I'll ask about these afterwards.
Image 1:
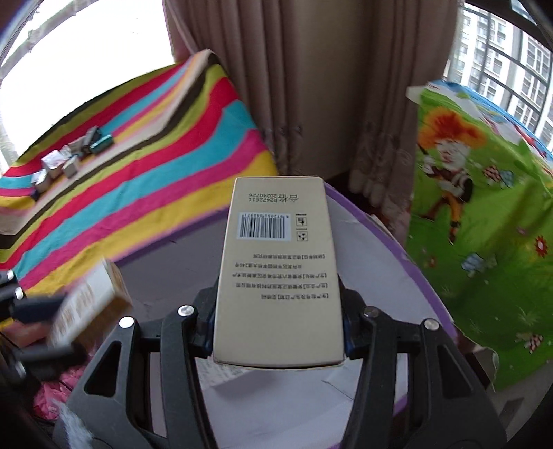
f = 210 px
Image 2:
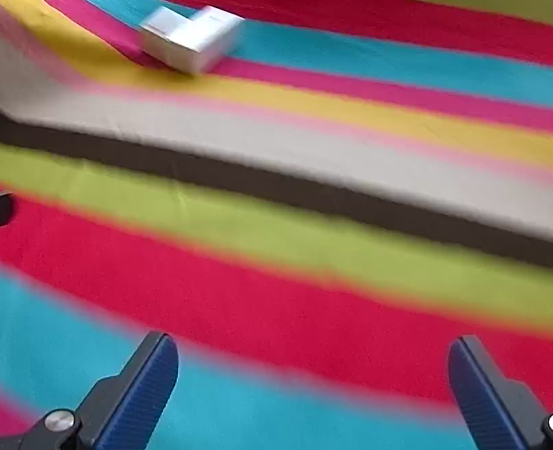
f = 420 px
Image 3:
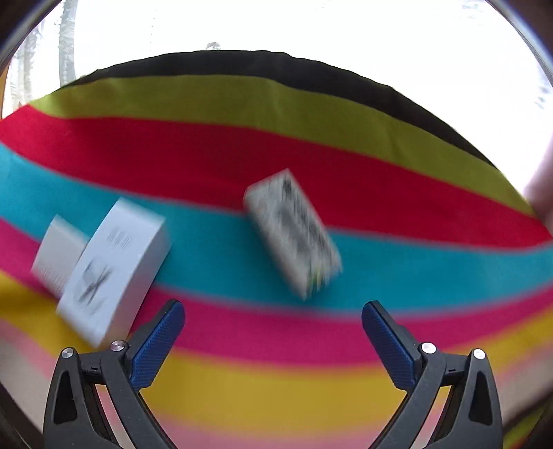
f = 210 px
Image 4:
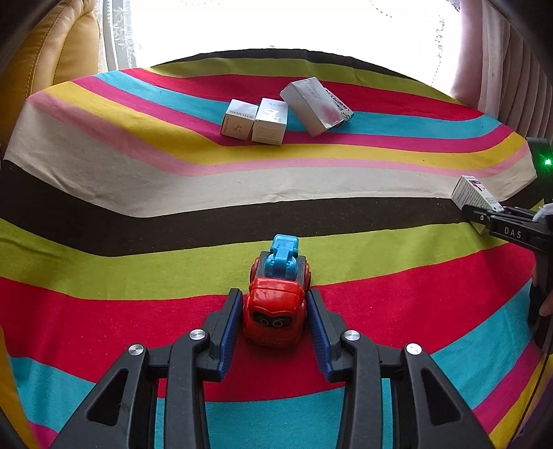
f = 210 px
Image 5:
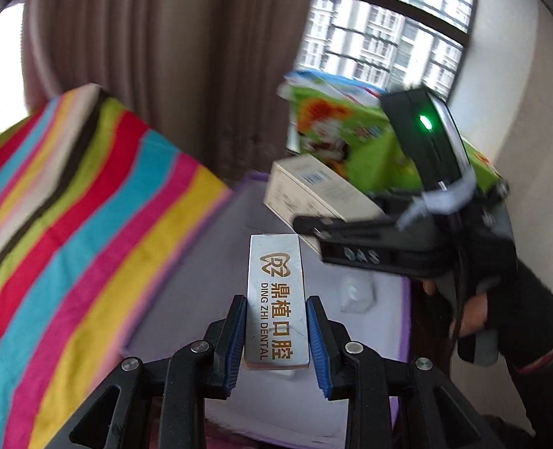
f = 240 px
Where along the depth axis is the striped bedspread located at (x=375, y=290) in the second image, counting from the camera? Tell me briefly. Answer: It's 231 millimetres away.
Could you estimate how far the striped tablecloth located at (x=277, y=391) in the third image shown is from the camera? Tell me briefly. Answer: Roughly 111 millimetres from the viewpoint.
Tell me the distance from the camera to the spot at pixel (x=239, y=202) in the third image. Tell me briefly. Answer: Its depth is about 172 millimetres.
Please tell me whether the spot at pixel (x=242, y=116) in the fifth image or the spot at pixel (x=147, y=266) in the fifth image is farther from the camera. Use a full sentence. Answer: I'd go with the spot at pixel (x=242, y=116) in the fifth image.
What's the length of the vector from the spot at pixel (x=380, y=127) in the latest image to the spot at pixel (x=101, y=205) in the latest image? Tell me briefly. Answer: Roughly 505 millimetres in a straight line.
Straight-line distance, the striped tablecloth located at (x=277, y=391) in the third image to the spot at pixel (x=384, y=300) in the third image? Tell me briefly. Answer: I get 112 millimetres.
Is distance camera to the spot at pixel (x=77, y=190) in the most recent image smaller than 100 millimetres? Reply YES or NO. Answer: NO
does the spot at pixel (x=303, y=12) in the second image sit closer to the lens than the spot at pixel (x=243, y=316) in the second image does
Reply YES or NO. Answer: NO
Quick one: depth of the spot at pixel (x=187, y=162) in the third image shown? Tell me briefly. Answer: 173 millimetres or so.
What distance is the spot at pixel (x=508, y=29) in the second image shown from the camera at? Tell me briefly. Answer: Somewhere near 380 millimetres.
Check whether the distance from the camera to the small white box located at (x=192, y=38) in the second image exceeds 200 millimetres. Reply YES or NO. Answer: YES
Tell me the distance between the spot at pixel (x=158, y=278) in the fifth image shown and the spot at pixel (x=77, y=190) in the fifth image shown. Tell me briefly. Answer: My estimate is 232 millimetres.
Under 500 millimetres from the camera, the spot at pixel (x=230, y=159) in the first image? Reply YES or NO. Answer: YES
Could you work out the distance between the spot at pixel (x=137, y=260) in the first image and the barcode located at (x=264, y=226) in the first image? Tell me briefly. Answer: It's about 182 millimetres.
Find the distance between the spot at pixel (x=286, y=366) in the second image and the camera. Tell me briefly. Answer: Somewhere near 202 millimetres.
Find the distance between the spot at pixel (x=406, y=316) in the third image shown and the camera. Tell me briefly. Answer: 151 millimetres, roughly.
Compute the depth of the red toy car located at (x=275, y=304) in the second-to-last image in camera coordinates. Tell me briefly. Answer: The depth is 96 millimetres.
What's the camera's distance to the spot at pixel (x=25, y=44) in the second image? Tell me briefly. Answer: I'd estimate 373 millimetres.
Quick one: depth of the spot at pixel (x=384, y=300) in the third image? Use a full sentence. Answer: The spot at pixel (x=384, y=300) in the third image sits about 157 millimetres away.
